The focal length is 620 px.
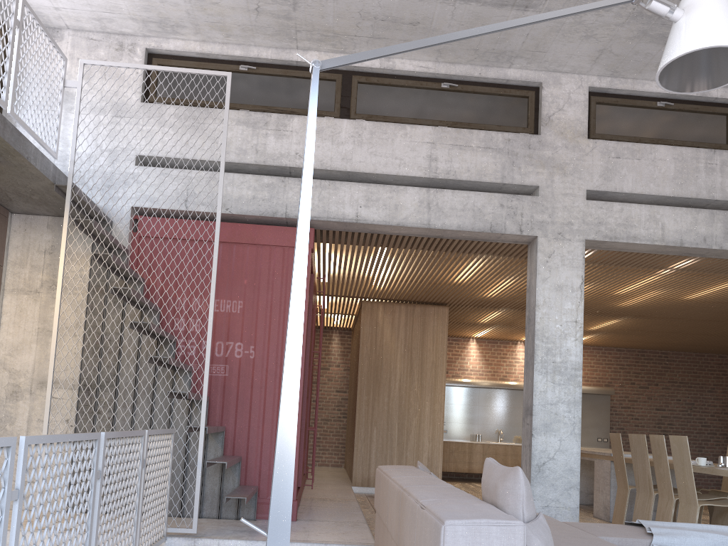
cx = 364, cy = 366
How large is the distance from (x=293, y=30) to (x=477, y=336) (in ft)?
29.4

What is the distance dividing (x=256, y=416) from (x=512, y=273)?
4.11 m

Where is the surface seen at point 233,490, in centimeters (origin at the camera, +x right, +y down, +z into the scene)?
(-132, 125, 631)

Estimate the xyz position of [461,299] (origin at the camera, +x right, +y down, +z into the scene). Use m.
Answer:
(1.61, -1.11, 10.29)

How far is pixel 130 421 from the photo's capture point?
248 inches

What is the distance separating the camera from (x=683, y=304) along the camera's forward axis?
9.77m

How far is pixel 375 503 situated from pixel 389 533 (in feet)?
2.98

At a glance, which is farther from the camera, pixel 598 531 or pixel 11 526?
pixel 598 531

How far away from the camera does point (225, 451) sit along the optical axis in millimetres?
6448

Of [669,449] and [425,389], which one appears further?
[669,449]

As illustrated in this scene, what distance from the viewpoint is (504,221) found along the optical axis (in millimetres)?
6729

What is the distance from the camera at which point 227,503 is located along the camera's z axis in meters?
6.30

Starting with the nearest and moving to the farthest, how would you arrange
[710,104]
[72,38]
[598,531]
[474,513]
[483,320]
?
[474,513] < [598,531] < [72,38] < [710,104] < [483,320]

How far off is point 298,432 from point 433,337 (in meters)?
4.61

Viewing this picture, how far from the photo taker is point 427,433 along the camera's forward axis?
1040 cm

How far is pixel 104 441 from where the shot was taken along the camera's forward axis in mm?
3615

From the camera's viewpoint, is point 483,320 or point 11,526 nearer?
point 11,526

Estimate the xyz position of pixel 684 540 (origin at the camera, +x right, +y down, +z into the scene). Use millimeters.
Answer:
(2251, 1221, 4381)

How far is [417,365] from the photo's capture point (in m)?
10.5

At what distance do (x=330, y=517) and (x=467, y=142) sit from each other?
4.33m

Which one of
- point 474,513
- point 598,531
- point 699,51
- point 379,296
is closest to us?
point 474,513

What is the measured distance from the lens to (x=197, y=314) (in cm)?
656

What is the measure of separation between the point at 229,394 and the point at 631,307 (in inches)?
274
